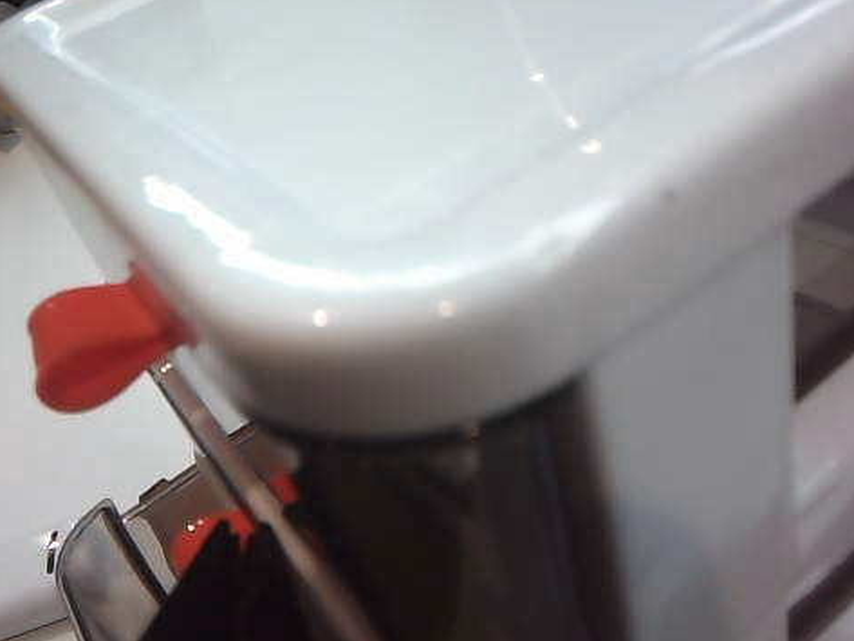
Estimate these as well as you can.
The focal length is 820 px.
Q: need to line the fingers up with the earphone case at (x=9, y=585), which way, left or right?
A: left
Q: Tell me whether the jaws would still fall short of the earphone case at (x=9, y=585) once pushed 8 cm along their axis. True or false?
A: true
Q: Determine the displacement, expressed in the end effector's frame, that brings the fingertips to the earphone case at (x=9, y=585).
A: 12.4 cm left; 22.1 cm down; 15.2 cm forward
